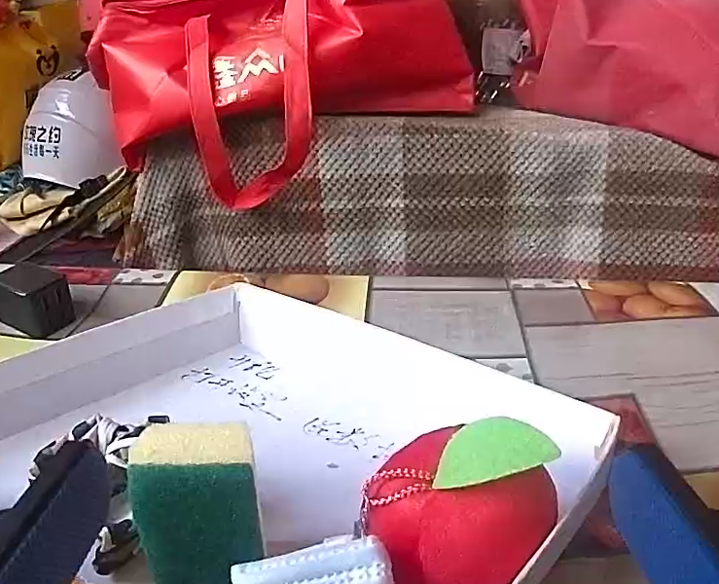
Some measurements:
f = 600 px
[request] how far is the table at (658,352) from the point at (529,237) in real life
(in cm) Round it. Digits only.
[reply] 24
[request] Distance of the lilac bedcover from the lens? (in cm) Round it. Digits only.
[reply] lilac bedcover not visible
[request] Locate the green-and-yellow sponge with one point.
[reply] (196,503)
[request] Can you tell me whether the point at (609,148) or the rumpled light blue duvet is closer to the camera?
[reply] not in the image
